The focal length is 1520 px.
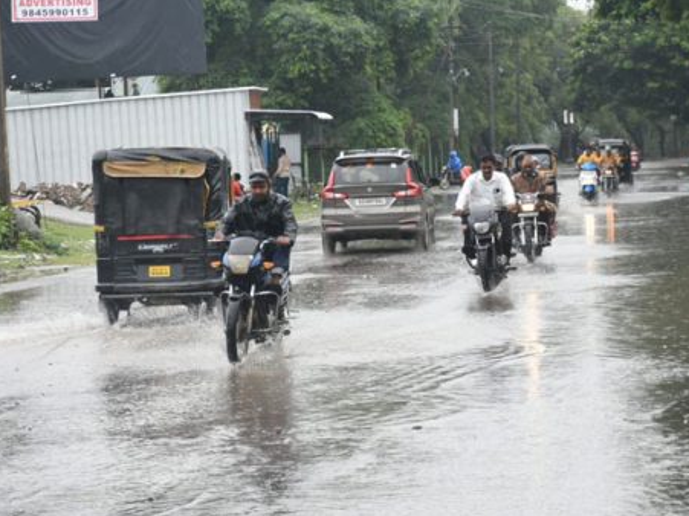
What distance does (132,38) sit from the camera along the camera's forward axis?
157ft

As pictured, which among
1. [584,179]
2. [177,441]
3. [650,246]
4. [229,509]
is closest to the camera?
[229,509]

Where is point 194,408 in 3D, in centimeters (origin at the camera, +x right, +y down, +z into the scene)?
(-109, 110, 1107)

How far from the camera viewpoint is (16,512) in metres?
7.92

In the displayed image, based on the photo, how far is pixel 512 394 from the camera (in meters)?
11.1

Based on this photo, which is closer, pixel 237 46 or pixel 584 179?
pixel 584 179

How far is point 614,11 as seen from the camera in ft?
163

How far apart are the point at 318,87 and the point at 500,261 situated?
43.4 meters

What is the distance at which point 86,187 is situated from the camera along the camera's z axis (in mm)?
42773

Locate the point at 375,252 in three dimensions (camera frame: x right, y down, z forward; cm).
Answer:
(55, -10, 2759)

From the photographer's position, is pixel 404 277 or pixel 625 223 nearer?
pixel 404 277

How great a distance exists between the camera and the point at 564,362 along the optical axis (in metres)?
12.7

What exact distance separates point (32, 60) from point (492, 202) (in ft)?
98.8

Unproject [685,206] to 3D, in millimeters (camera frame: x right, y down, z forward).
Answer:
(8502, -1277, 38034)

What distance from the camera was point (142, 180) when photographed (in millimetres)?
17983

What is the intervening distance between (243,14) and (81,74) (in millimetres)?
13848

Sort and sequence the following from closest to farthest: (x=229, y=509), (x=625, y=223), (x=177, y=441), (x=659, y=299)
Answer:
(x=229, y=509), (x=177, y=441), (x=659, y=299), (x=625, y=223)

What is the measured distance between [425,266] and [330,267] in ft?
5.42

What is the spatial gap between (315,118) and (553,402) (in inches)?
1496

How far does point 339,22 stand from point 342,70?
2.19 m

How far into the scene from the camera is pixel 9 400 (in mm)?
11799

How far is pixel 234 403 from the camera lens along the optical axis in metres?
11.2
